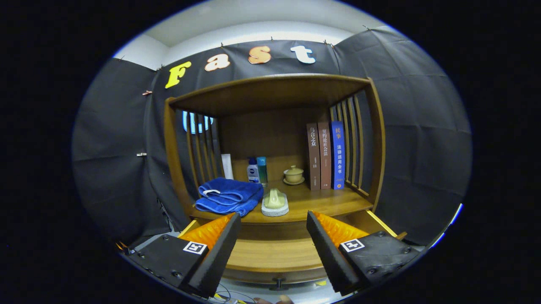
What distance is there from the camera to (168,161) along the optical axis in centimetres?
29.0

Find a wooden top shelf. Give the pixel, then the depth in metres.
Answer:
(270, 91), 0.328 metres

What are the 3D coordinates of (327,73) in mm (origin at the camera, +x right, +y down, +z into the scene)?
(478, -860, 937)

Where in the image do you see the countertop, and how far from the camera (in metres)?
(329, 203), 0.361 metres

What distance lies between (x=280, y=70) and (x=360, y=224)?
1.251 m

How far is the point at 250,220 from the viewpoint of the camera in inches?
12.59

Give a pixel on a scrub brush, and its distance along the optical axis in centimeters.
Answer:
[274, 203], 34.1 centimeters

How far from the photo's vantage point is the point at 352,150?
1.363 ft

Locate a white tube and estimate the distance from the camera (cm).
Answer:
(227, 166), 58.3 cm

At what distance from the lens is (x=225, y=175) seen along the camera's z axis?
0.599 meters

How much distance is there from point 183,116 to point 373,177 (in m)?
1.250

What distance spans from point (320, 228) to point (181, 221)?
1490 mm

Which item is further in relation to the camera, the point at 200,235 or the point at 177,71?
the point at 177,71

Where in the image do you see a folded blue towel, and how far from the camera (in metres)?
(228, 196), 0.376 metres

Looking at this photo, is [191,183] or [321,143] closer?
[321,143]

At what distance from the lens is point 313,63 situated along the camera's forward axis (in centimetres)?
92.7

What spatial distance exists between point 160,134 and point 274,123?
3.410ft

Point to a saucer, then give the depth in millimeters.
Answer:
(299,182), 539 millimeters

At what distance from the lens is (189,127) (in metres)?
0.390

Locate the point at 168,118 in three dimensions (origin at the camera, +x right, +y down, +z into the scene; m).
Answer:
(-0.283, -0.122, 0.279)

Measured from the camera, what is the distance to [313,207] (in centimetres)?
35.2

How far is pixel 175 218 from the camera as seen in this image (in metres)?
1.003

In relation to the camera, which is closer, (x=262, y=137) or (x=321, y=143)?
(x=321, y=143)
